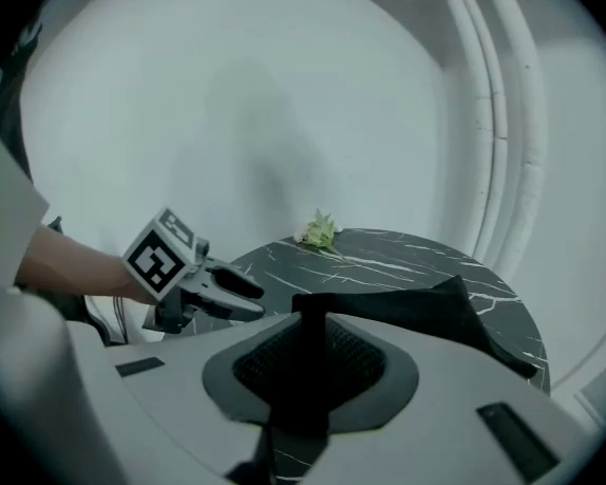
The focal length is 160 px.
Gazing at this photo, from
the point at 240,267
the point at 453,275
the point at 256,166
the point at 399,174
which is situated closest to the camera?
the point at 453,275

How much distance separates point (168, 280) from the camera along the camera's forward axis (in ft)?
0.464

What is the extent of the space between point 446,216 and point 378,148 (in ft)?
1.904

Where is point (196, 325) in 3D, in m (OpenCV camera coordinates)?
(-0.213, 0.166, 0.268)

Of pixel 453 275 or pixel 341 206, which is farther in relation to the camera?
pixel 341 206

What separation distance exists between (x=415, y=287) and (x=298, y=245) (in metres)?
0.380

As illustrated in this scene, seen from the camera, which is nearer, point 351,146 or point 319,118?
point 319,118

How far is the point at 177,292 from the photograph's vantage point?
151mm

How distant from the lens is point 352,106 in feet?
1.531

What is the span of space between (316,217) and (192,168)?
0.479m

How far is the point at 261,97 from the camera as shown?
16.56 inches

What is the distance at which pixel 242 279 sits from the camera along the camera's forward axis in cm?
25.9

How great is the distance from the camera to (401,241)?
0.481 meters

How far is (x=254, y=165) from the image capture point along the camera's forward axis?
1.684ft

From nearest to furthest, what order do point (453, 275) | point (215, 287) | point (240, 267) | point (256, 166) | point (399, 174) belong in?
point (215, 287) < point (453, 275) < point (240, 267) < point (256, 166) < point (399, 174)

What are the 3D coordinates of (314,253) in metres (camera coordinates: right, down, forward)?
(0.034, 0.033, 0.494)

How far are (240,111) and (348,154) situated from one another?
0.420 meters

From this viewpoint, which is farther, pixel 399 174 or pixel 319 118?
pixel 399 174

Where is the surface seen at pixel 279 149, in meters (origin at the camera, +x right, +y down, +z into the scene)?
(-0.086, -0.323, 0.507)

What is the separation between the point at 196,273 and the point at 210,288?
30 mm

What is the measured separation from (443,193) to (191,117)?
1186mm

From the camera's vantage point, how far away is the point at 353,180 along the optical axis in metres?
0.584

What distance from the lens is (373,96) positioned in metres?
0.453
